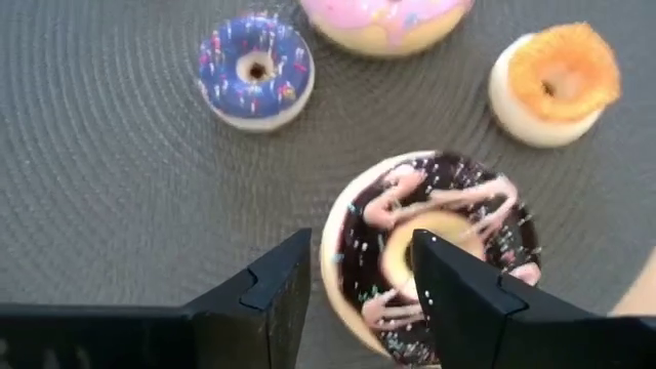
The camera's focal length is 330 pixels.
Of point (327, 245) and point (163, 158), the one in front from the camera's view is point (327, 245).
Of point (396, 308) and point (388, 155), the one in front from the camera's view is point (396, 308).
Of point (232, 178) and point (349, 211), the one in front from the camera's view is point (349, 211).
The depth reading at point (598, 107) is 5.0 inches.
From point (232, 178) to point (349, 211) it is 2.3 inches.
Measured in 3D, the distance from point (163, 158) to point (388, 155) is 3.9 inches.
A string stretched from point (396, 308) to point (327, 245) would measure 1.2 inches.
